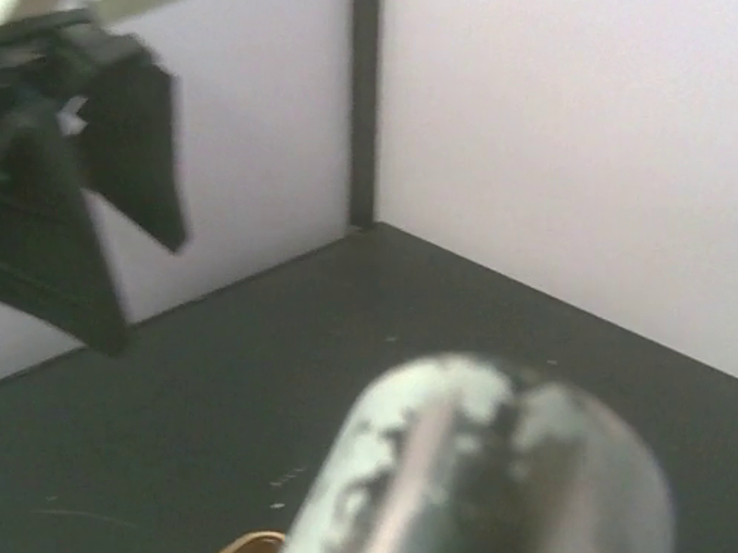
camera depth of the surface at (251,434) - 527 mm
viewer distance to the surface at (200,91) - 697 mm
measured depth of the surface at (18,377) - 585 mm
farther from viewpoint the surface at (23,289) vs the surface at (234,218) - The surface at (234,218)
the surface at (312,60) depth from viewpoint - 787 mm
